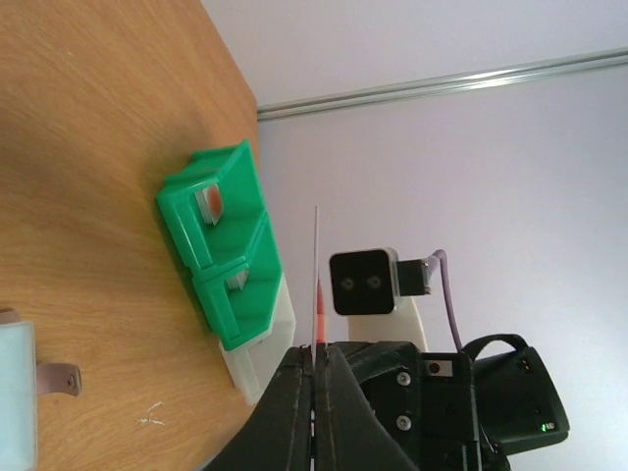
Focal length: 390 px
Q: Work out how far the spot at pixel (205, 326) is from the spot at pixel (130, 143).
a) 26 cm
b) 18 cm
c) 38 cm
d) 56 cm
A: a
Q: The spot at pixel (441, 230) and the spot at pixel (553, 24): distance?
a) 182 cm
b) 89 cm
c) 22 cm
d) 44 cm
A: d
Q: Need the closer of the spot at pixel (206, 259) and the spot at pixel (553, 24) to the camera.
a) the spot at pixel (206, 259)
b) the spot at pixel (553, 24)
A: a
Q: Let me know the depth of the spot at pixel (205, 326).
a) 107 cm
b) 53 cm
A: b
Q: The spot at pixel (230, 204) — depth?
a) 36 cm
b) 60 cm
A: b
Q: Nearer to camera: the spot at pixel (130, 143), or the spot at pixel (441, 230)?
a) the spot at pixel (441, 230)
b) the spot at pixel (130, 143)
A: b
